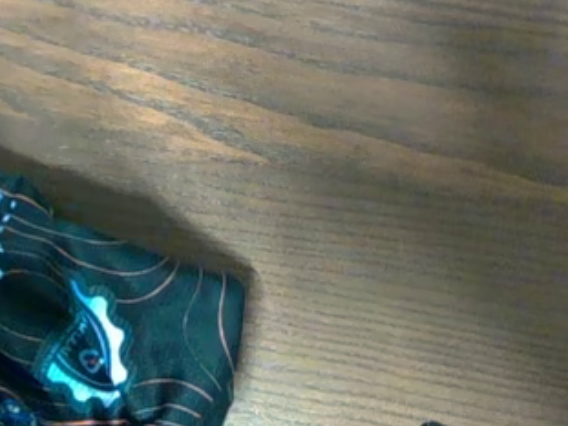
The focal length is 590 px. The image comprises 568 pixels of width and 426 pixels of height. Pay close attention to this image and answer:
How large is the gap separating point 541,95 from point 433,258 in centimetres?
8.5

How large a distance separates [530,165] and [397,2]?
0.295 ft

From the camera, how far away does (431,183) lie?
0.854ft

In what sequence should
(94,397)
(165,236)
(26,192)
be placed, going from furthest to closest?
1. (165,236)
2. (26,192)
3. (94,397)

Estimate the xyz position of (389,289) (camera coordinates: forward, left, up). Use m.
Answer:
(0.250, -0.042, -0.032)

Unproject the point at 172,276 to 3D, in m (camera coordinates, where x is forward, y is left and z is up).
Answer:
(0.213, 0.041, -0.023)

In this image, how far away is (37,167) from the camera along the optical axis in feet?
0.805

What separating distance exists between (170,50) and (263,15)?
4.4 cm

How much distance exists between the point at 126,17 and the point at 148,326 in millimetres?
142

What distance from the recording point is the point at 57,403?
0.645 ft

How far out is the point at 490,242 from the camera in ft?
0.845

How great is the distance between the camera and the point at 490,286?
0.254 meters

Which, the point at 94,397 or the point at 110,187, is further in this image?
the point at 110,187

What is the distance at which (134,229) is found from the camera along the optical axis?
0.244 meters

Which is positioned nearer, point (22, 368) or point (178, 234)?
point (22, 368)

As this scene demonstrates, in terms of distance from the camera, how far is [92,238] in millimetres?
202

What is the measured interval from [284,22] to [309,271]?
0.360 feet

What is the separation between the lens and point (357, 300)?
0.812 feet

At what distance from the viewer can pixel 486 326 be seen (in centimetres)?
25.1

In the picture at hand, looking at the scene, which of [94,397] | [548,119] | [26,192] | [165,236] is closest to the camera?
[94,397]

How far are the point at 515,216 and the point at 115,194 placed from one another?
0.547ft

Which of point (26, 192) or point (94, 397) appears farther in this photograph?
point (26, 192)

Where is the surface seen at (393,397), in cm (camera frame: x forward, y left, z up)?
(24.1, -4.3, -7.4)
